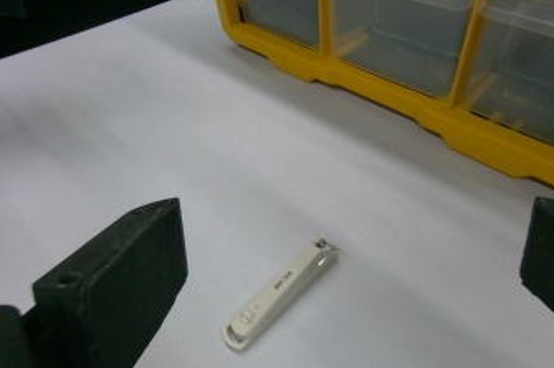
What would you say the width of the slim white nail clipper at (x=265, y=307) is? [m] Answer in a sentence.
Edge to edge, the slim white nail clipper at (x=265, y=307) spans 0.014m.
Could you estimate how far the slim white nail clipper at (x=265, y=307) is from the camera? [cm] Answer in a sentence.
The slim white nail clipper at (x=265, y=307) lies at roughly 17.3cm from the camera.
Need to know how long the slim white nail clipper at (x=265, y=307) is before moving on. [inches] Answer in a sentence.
Lengthwise, the slim white nail clipper at (x=265, y=307) comes in at around 2.7in.
